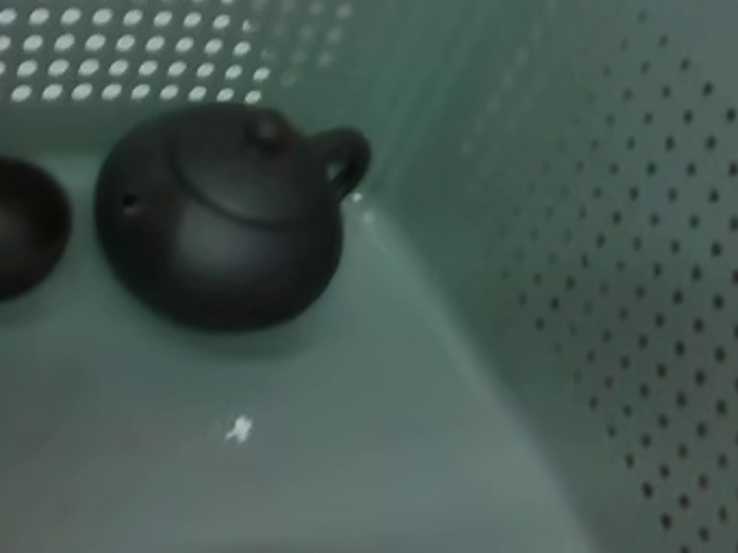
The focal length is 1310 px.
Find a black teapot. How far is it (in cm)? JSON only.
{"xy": [218, 217], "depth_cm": 39.5}
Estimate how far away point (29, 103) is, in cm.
42.3
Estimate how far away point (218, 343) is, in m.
0.415
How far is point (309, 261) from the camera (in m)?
0.405
